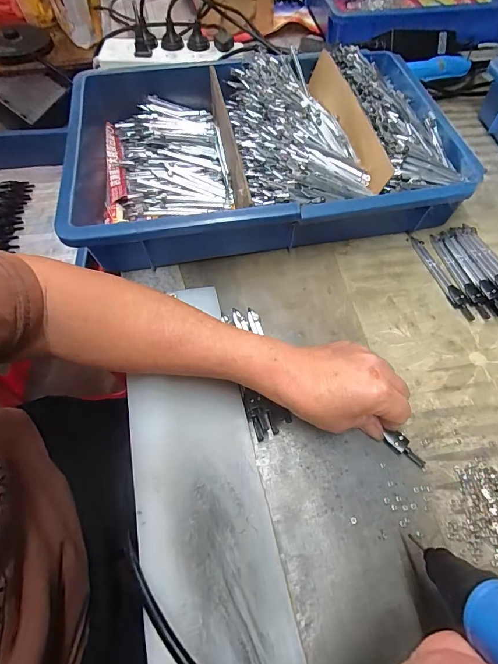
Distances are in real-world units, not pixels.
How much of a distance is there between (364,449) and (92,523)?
28.0cm

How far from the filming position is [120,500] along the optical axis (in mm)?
406

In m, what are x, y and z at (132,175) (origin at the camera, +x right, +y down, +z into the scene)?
(-0.140, -0.194, 0.434)

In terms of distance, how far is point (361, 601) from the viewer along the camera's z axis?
0.266 meters

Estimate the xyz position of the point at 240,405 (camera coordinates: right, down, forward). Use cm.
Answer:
(-0.5, 5.9, 31.4)

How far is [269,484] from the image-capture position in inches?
11.76

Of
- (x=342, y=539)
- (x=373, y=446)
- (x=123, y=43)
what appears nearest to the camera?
(x=342, y=539)

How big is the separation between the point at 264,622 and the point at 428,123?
47.6 centimetres

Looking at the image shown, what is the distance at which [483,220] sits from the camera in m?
0.405

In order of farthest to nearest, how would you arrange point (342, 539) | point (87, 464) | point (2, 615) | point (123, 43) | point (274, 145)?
point (123, 43) > point (87, 464) > point (274, 145) > point (342, 539) > point (2, 615)

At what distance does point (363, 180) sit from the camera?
36.2 centimetres

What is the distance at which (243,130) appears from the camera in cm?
42.7

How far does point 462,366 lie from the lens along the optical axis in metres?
0.336

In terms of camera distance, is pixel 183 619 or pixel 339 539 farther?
pixel 339 539

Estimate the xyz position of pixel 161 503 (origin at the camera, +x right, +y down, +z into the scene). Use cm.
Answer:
(-6.3, 12.4, 28.9)

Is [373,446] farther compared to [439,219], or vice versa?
[439,219]

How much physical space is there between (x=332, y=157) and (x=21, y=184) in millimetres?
566

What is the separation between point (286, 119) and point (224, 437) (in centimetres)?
32.8

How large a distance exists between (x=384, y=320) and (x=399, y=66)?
35.6cm

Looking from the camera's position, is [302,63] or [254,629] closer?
[254,629]

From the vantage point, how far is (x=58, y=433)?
0.407 meters

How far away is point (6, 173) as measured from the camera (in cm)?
67.2

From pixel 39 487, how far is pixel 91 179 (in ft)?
1.101
